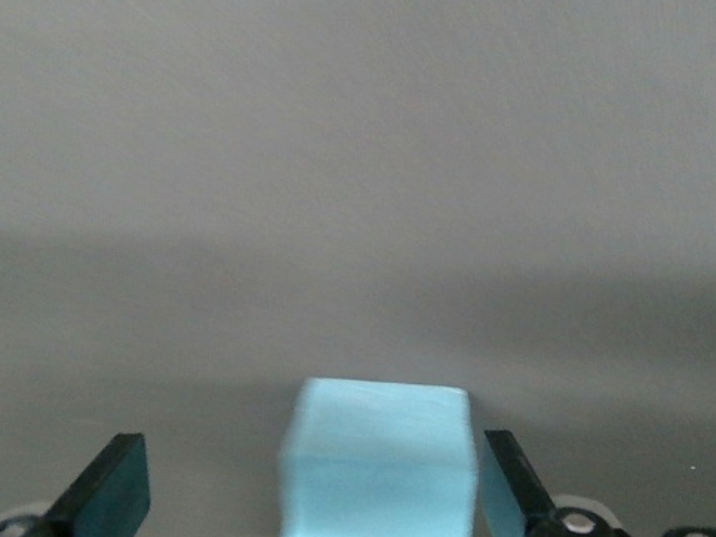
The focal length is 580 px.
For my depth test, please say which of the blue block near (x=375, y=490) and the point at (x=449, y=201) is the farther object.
point at (x=449, y=201)

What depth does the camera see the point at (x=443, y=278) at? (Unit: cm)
22.4

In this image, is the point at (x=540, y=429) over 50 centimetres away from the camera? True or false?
false

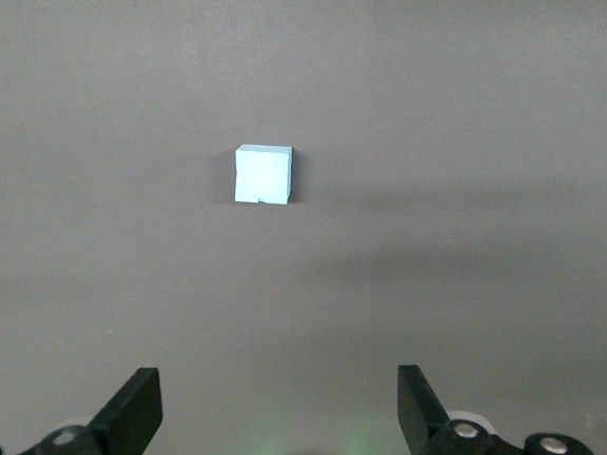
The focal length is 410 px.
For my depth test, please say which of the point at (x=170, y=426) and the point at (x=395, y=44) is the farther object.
point at (x=170, y=426)

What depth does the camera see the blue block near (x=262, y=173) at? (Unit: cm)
47.1

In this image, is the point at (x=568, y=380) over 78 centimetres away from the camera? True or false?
false

